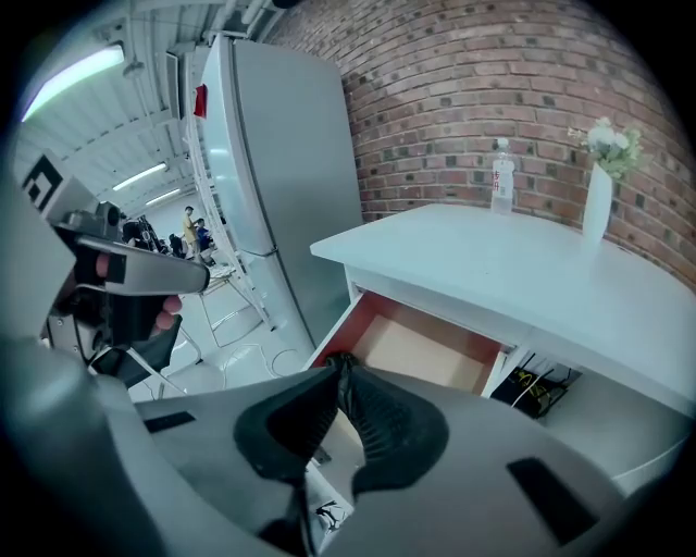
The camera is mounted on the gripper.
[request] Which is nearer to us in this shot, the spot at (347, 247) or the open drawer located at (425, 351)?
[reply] spot at (347, 247)
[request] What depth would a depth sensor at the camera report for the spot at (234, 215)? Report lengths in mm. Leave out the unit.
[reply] 558
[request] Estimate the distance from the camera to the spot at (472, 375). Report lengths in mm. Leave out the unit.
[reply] 242
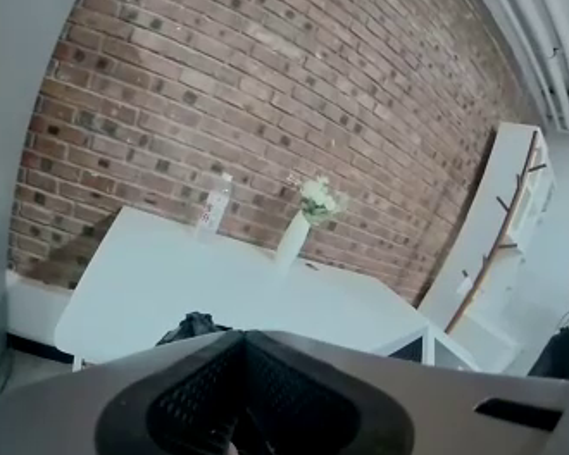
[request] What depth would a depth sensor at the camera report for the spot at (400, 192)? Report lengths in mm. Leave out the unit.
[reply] 1240
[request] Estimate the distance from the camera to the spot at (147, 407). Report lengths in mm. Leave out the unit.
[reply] 53
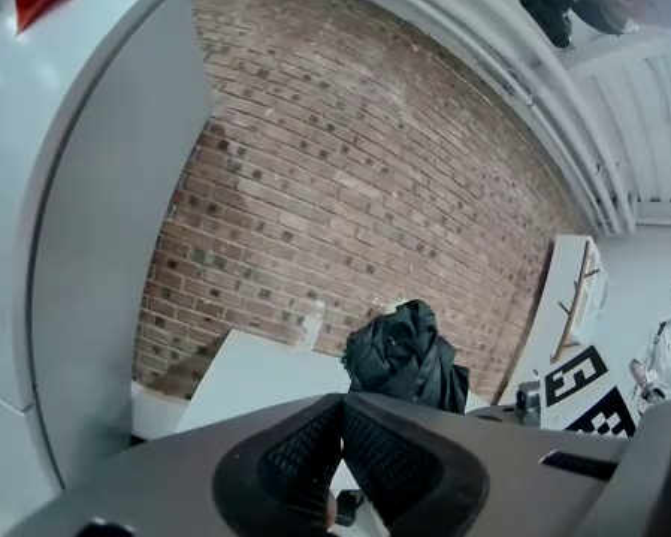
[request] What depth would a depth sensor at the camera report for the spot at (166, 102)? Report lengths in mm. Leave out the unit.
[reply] 394
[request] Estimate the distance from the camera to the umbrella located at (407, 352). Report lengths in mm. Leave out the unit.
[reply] 158
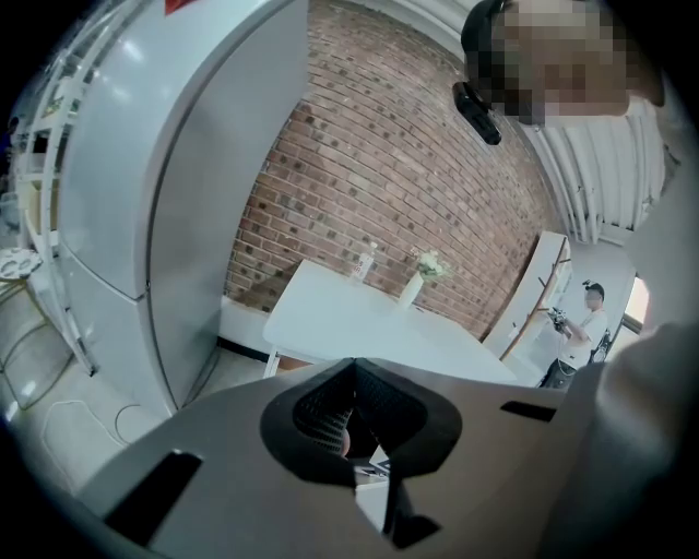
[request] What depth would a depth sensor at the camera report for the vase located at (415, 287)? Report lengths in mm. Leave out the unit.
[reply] 800
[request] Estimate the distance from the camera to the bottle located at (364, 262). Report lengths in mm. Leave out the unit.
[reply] 735
